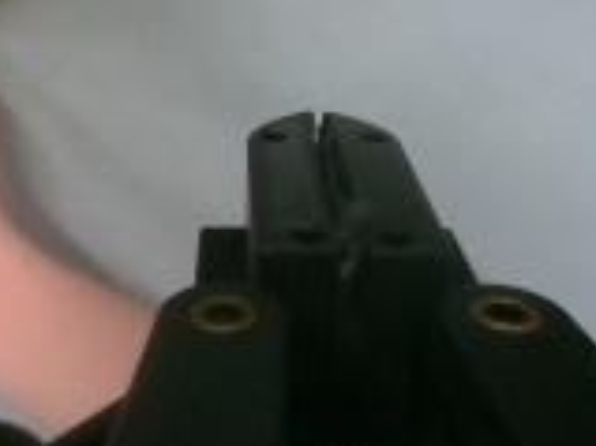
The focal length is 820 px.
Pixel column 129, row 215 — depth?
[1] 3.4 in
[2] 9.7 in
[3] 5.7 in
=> 3
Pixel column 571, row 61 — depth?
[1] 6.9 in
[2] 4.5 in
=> 1
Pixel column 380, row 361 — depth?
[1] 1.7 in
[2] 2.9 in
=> 2
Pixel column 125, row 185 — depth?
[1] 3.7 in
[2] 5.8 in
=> 2
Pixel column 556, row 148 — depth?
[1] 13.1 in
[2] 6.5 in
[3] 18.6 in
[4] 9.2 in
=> 2
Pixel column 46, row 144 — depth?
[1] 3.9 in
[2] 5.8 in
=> 2
